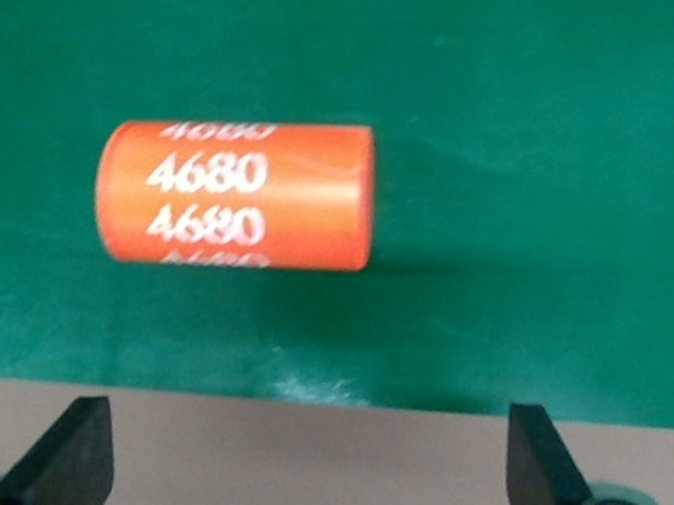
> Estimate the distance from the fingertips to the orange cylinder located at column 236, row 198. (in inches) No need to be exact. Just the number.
3
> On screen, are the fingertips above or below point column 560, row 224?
below
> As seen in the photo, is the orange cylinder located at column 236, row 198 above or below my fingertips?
above
